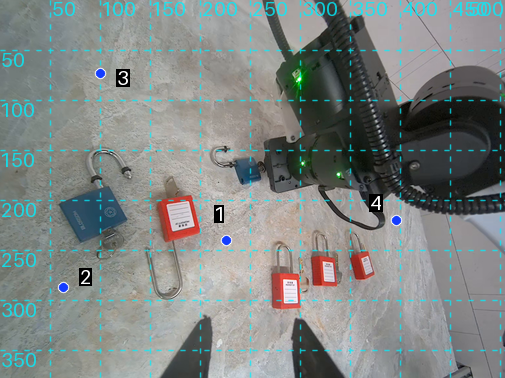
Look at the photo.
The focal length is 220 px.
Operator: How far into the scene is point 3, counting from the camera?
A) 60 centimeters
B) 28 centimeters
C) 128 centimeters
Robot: B
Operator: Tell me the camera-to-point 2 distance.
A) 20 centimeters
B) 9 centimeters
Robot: A
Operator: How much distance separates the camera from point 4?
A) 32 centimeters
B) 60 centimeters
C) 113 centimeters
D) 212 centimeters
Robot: B
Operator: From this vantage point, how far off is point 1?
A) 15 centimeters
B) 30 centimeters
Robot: B
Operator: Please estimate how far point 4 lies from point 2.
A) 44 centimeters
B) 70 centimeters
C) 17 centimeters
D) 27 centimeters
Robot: B
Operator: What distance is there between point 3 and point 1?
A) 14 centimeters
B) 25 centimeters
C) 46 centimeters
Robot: B
